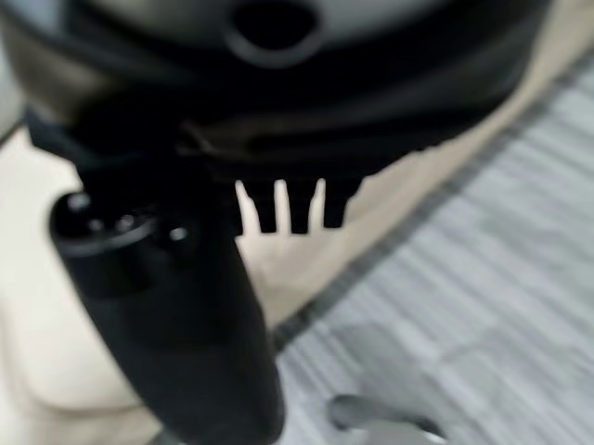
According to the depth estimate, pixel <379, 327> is 64.9 cm from the camera.
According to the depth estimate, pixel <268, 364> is 10.9 cm from the camera.
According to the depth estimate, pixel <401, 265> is 70.2 cm from the camera.
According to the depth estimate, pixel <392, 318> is 65.4 cm from the camera.
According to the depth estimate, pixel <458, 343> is 60.5 cm from the camera.
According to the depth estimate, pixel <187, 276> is 7.1 cm from the camera.
